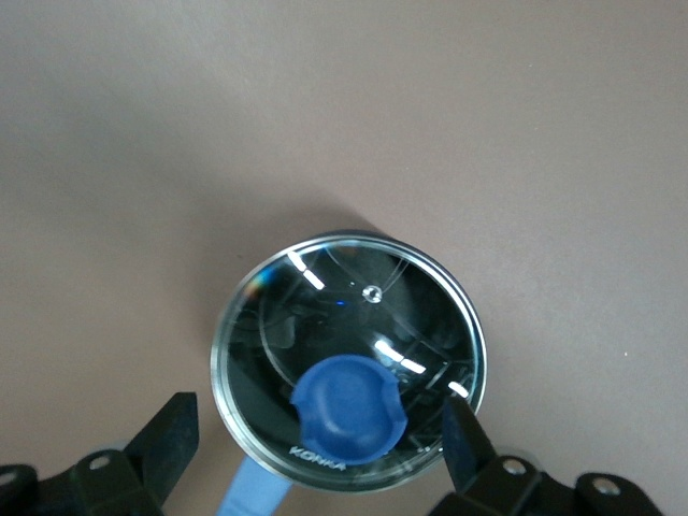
The camera sees the blue knob near (346,409) at a depth of 22 cm.
In camera coordinates, the surface at (197,120) has a depth of 31 cm.
In this image, the depth of the surface at (328,77) is roughly 31 cm.
The segment joining the surface at (393,186) and the blue knob near (346,409) has a length of 18 cm.
Of the surface at (510,378) and the surface at (139,447), the camera is farther from the surface at (510,378).
The depth of the surface at (440,28) is 30 cm.
The distance from the camera to the surface at (393,186) is 32 cm.
